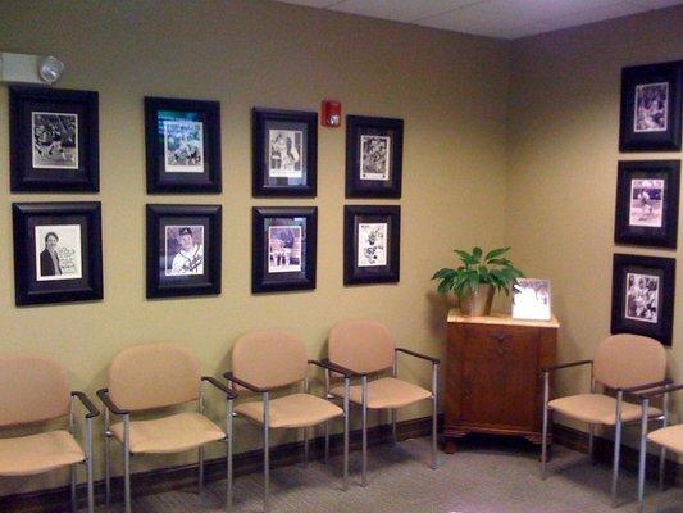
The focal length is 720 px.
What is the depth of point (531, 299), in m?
4.270
